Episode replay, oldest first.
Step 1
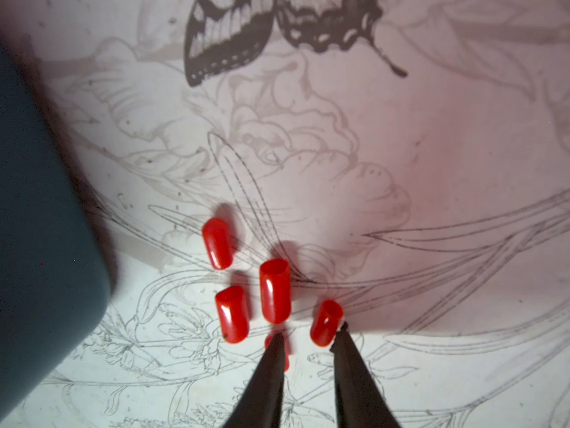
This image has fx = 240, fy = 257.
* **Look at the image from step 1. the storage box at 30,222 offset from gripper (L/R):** 9.4 cm to the left.
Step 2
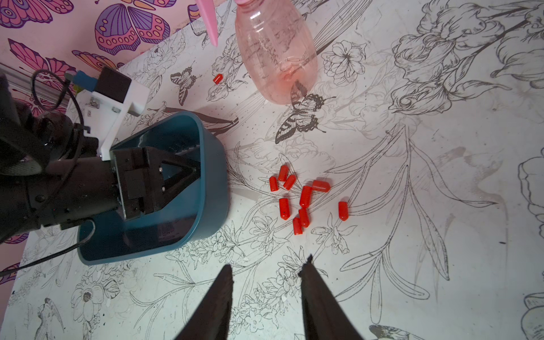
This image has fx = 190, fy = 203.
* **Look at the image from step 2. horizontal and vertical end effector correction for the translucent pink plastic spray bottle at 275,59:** 0.7 cm to the right / 9.2 cm up.
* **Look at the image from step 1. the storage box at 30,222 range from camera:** 8.0 cm.
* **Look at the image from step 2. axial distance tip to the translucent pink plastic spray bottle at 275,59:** 16.5 cm.
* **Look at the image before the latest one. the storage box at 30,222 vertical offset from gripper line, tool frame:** 4.9 cm up.
